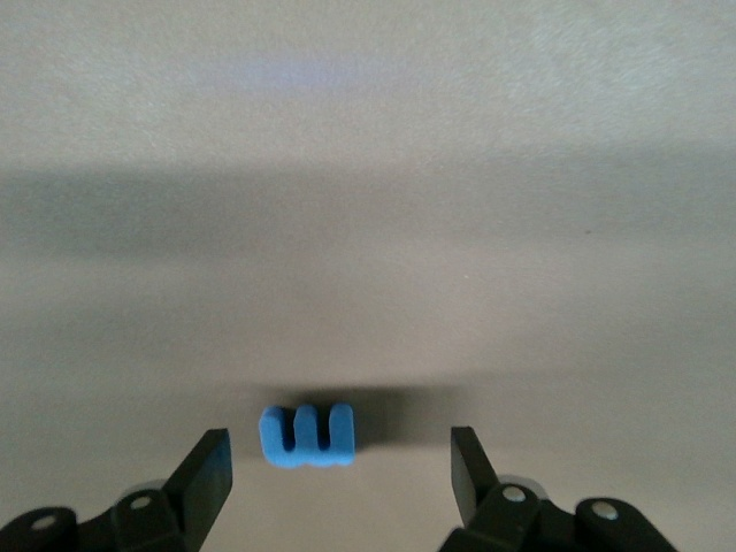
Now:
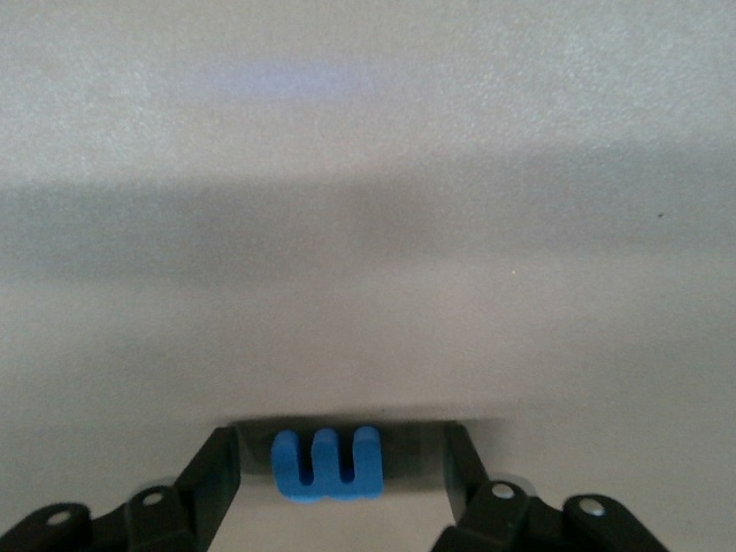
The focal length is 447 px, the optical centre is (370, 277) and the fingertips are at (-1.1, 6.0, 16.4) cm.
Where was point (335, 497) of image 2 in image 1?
[313, 462]
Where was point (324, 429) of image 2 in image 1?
[307, 405]
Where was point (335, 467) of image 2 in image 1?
[314, 437]
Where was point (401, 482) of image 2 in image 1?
[371, 446]
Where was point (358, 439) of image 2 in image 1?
[335, 414]
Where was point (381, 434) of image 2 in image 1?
[355, 409]
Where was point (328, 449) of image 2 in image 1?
[309, 424]
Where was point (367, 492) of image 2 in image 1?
[341, 459]
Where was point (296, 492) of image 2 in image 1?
[279, 457]
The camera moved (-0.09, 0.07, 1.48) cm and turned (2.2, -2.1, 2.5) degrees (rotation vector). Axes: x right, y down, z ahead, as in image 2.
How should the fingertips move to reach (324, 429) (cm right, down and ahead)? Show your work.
Same point in image 1: (307, 405)
Lens distortion: small
With the camera's turn undone = (307, 405) rotated by (-2.2, 2.1, -2.5) degrees = (329, 425)
Shift in x = 329 − 324 = 5 px, too small to triangulate
Depth ≈ 15.1 cm
Right of the camera = (x − centre x) × depth ÷ focal length = (324 − 370) × 15.1 ÷ 447 = -1.6 cm
Down from the camera = (y − centre y) × depth ÷ focal length = (429 − 277) × 15.1 ÷ 447 = 5.1 cm
From the fingertips = (right, down, depth) − fingertips = (-1.6, 5.1, 15.1) − (-1.1, 6.0, 16.4) = (-0.5, -0.9, -1.3) cm
Would closing now pinch that exact spot? yes
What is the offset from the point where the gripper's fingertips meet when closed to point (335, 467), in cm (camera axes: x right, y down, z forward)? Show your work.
Same point in image 1: (314, 437)
Lens distortion: small
With the camera's turn undone = (314, 437) rotated by (-2.2, 2.1, -2.5) degrees = (337, 458)
Shift in y = 458 − 467 = -9 px, too small to triangulate
Depth ≈ 14.4 cm
Right of the camera = (x − centre x) × depth ÷ focal length = (335 − 370) × 14.4 ÷ 447 = -1.1 cm
Down from the camera = (y − centre y) × depth ÷ focal length = (467 − 277) × 14.4 ÷ 447 = 6.1 cm
From the fingertips = (right, down, depth) − fingertips = (-1.1, 6.1, 14.4) − (-1.1, 6.0, 16.4) = (0.0, 0.1, -2.0) cm
Would closing now pinch that exact spot? yes
